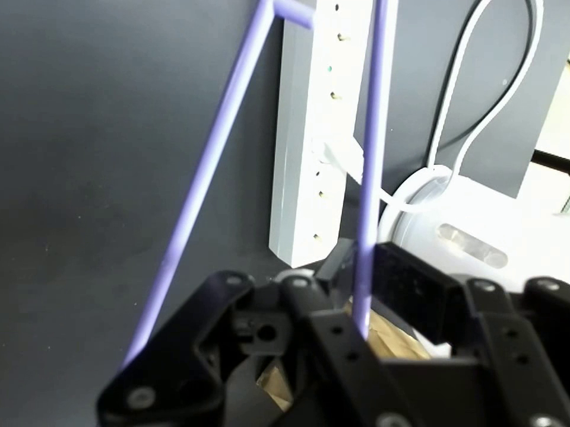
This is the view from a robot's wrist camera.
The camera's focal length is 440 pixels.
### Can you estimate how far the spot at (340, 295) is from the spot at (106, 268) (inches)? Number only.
9.7

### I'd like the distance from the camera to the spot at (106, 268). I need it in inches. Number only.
12.6

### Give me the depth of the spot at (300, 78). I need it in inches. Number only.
12.6

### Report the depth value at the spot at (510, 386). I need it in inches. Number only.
3.1

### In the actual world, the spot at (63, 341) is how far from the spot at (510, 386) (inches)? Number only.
12.9

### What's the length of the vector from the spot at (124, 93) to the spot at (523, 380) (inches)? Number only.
10.5

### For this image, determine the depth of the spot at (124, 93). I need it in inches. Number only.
10.9

